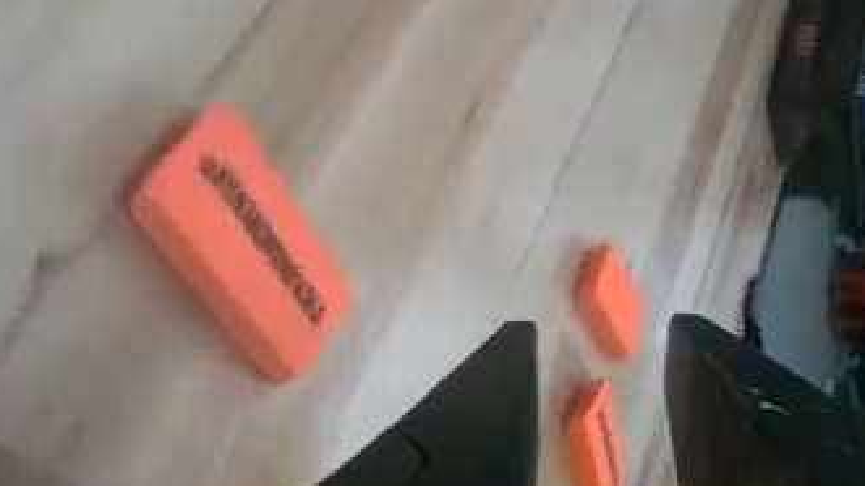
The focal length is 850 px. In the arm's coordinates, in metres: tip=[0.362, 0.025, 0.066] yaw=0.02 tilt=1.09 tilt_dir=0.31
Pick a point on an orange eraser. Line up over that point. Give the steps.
Orange eraser: at (218, 212)
Going straight down, the gripper lands at: (212, 298)
Offset right in the image ≈ 0.000 m
Offset up in the image ≈ 0.015 m
Image right, in the arm's axes = (cos(yaw), sin(yaw)) = (cos(0.02), sin(0.02)) = (1.000, 0.020)
Image up, in the arm's axes = (-sin(yaw), cos(yaw)) = (-0.020, 1.000)
Move = offset right × image right + offset up × image up = 0.000 × (1.000, 0.020) + 0.015 × (-0.020, 1.000) = (0.000, 0.015) m
Goal = tip + move = (0.362, 0.025) + (0.000, 0.015) = (0.362, 0.040) m
Distance to move = √(0.000² + 0.015²) = 0.015 m
Lined up to begin with (within 0.02 m)? 0.015 < 0.02, so yes
